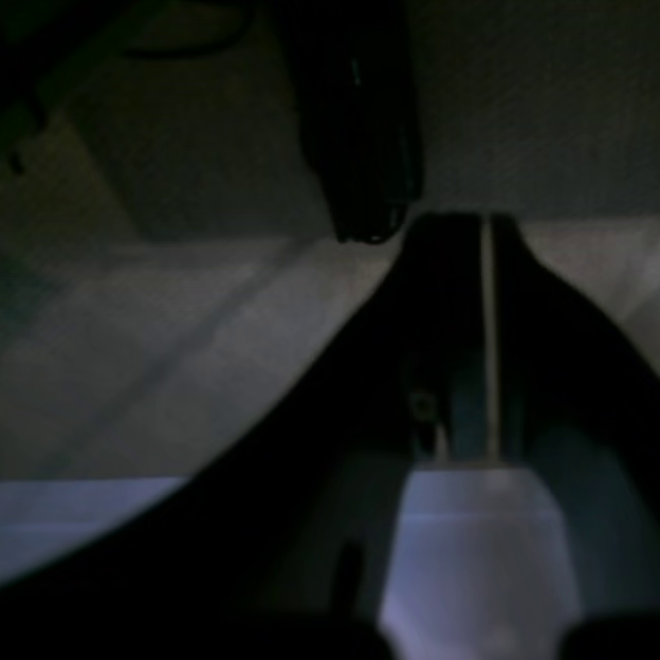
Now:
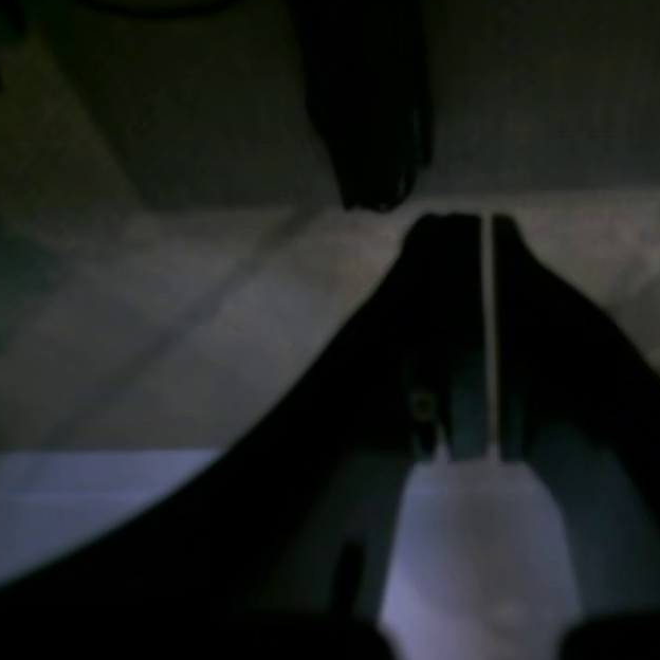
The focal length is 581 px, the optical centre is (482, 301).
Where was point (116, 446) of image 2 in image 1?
[108, 473]
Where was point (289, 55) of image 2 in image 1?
[283, 93]
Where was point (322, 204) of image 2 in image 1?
[315, 235]
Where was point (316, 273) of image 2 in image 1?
[309, 301]
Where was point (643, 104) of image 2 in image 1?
[626, 138]
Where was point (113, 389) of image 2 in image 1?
[106, 416]
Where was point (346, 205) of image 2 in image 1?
[339, 237]
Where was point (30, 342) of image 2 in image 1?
[23, 370]
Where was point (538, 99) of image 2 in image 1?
[525, 134]
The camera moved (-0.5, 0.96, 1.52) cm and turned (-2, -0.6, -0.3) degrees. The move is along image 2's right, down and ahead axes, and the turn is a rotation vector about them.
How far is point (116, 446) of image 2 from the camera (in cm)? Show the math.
In image 1: (108, 473)
Lens distortion: small
Corrected for the turn = (108, 473) rotated by (2, 0.6, 0.3) degrees = (119, 448)
Parallax in x = 119 - 116 = 3 px, too small to triangulate
Depth by eye: about 119.2 cm
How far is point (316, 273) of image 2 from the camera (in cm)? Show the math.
In image 1: (309, 301)
Lens distortion: small
Corrected for the turn = (309, 301) rotated by (2, 0.6, 0.3) degrees = (316, 280)
Parallax in y = 280 - 273 = 7 px, too small to triangulate
Depth by eye: about 82.2 cm
